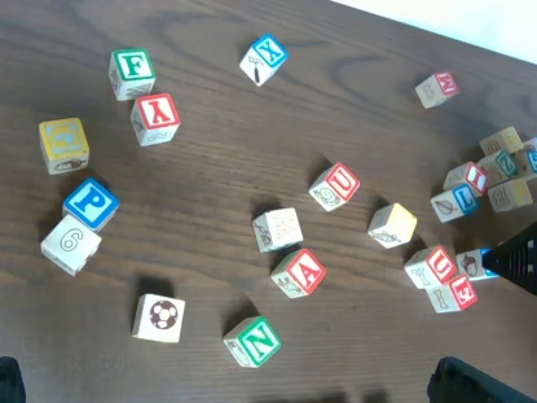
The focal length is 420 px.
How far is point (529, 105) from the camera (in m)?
0.602
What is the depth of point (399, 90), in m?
0.508
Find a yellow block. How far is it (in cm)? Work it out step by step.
Pixel: (62, 138)
Edge pixels: (42, 143), (84, 136)
Size in pixels = √((84 − 42)² + (143 − 136)²) = 43 px
Actual size ≈ 3.0 cm
Distance from the camera = focal length × actual size / size in pixels = 420 × 3.0 / 43 = 29.3 cm
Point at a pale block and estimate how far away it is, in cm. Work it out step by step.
Pixel: (391, 231)
Edge pixels: (375, 212), (409, 239)
Size in pixels = √((409 − 375)² + (239 − 212)²) = 43 px
Actual size ≈ 4.1 cm
Distance from the camera = focal length × actual size / size in pixels = 420 × 4.1 / 43 = 40.0 cm
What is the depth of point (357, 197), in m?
0.440
